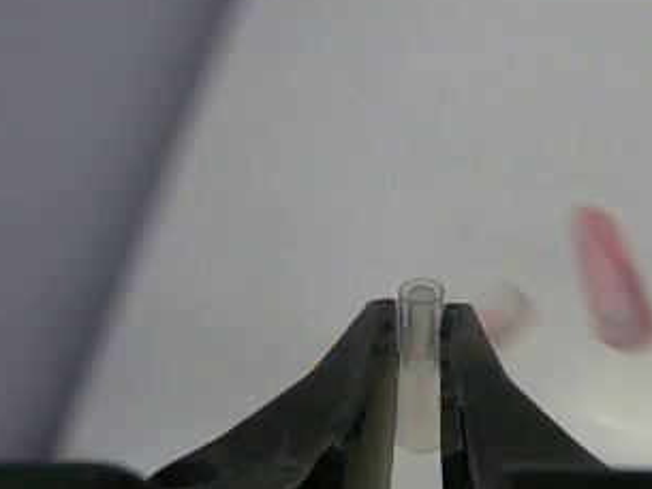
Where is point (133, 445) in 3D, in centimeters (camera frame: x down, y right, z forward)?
(16.2, -15.2, 71.1)

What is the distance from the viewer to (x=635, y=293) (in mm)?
431

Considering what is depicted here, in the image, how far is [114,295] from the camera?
0.852 m

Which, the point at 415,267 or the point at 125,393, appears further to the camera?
the point at 125,393

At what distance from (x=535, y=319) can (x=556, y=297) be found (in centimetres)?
1.8

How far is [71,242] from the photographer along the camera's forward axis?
2.690 feet

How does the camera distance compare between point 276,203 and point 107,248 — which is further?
point 107,248

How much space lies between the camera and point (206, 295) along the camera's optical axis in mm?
711

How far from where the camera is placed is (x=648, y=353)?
1.367 feet

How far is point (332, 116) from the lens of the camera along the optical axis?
0.673m

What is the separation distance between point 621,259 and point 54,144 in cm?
54.9

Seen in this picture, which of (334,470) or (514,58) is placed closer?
(334,470)

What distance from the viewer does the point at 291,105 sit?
718 millimetres

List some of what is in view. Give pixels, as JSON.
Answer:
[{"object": "small clear cap", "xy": [422, 310]}]

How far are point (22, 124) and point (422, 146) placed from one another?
0.385 m

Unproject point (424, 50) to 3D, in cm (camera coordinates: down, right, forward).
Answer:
(-14.6, 7.4, 62.3)

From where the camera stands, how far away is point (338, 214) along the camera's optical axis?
2.056 feet

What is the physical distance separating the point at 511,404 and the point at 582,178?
412mm
